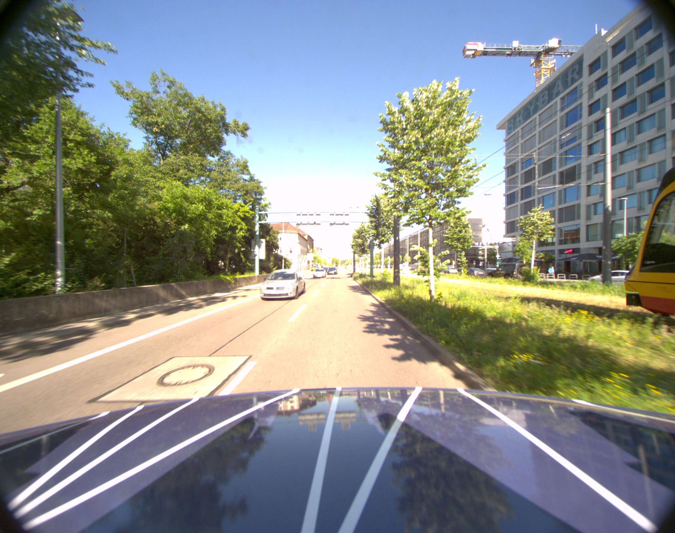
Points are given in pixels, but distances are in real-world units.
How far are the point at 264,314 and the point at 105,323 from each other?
15.0 feet

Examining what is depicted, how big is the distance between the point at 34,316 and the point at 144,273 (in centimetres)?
808

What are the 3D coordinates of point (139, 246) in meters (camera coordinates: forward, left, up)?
(14.00, 11.74, 1.33)

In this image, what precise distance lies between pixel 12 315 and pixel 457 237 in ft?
101

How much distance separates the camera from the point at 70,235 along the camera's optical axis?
8640 millimetres

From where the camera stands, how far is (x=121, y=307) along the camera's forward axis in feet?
26.5

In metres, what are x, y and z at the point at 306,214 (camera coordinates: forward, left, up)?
(23.12, 3.14, 5.30)

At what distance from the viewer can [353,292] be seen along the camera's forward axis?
15.4m

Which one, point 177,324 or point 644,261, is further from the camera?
point 177,324

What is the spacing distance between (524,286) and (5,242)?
25.1 metres

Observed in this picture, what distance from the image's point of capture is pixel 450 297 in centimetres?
930

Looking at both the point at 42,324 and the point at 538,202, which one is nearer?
the point at 42,324

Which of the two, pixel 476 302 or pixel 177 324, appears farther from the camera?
pixel 476 302

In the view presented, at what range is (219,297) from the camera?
42.5 ft

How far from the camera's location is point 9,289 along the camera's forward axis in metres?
6.01

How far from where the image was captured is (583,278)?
20.6 feet

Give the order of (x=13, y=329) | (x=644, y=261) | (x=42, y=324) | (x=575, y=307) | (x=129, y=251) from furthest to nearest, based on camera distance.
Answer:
(x=129, y=251)
(x=575, y=307)
(x=42, y=324)
(x=13, y=329)
(x=644, y=261)

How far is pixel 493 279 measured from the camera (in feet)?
68.0

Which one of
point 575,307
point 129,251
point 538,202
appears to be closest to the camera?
point 575,307

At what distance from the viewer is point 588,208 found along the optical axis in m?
33.5

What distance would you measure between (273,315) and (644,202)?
32.0 ft

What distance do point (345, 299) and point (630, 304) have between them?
29.8ft

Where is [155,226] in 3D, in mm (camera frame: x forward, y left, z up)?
(13971, 10792, 2513)
